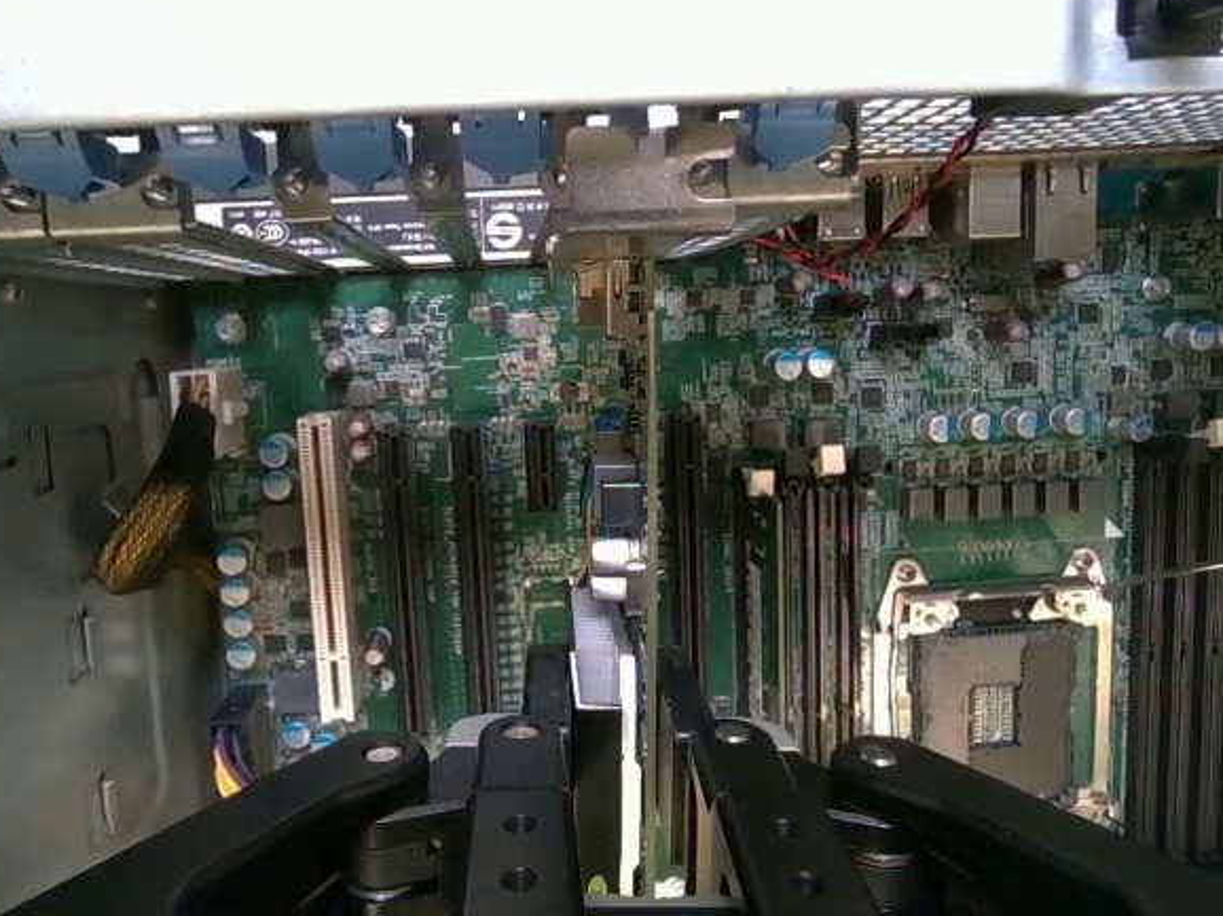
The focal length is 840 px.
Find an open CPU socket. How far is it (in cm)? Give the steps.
Pixel: (991, 697)
Opposite edges: (870, 687), (1114, 685)
Apparent size = sqrt((1114 - 870)**2 + (687 - 685)**2) = 244 px
Actual size ~ 7.8 cm
Depth = focal length * actual size / apparent size = 840 * 7.8 / 244 = 26.9 cm
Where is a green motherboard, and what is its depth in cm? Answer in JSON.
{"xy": [462, 369], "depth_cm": 23.8}
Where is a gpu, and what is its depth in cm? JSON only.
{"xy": [614, 536], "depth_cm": 14.5}
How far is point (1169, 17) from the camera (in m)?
0.086
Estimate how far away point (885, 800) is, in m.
0.094
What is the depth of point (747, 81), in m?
0.085
